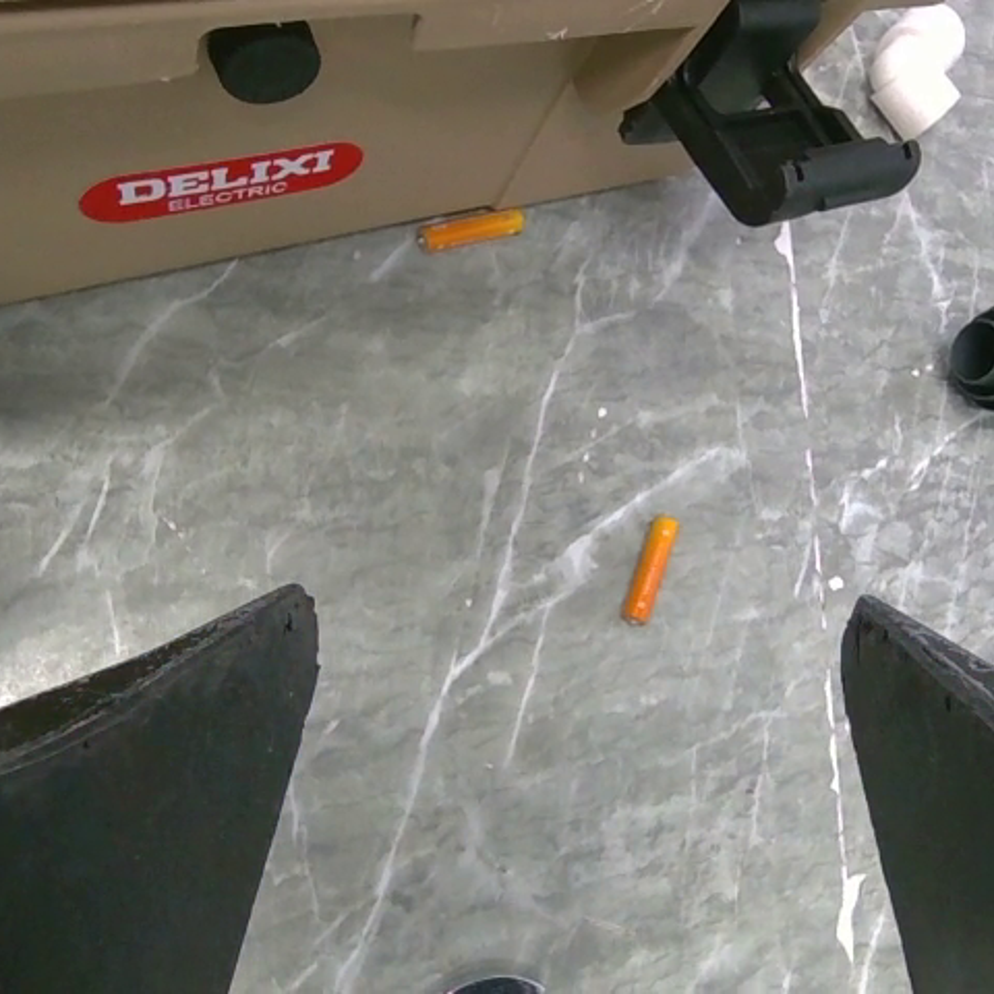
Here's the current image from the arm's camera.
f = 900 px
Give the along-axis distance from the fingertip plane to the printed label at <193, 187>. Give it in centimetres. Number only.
14.5
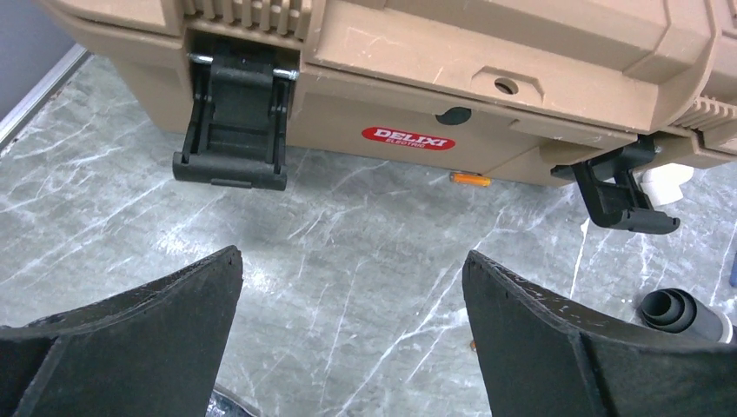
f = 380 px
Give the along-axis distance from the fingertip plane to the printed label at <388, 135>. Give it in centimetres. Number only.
15.5
